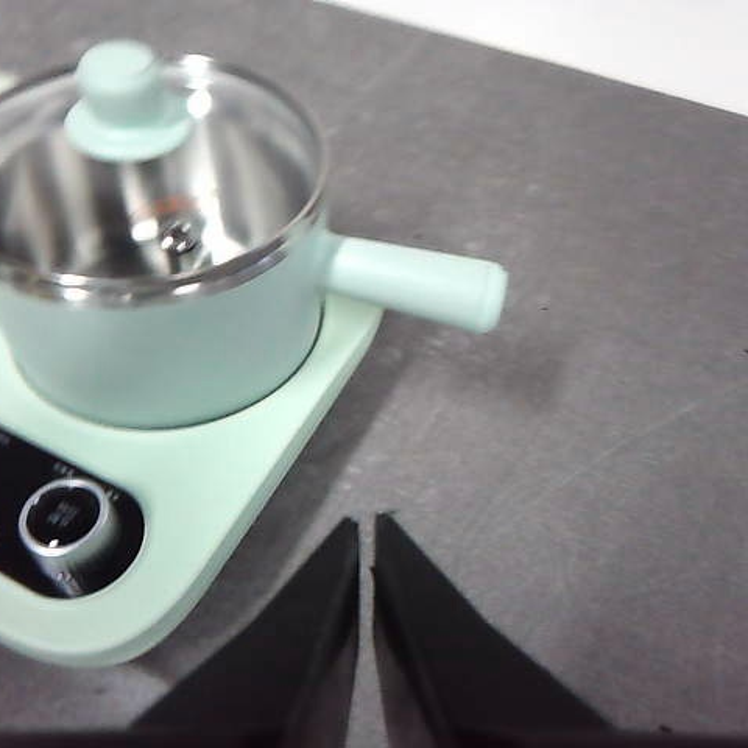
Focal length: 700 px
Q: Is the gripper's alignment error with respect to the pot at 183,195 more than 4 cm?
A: yep
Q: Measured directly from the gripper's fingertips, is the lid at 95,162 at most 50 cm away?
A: yep
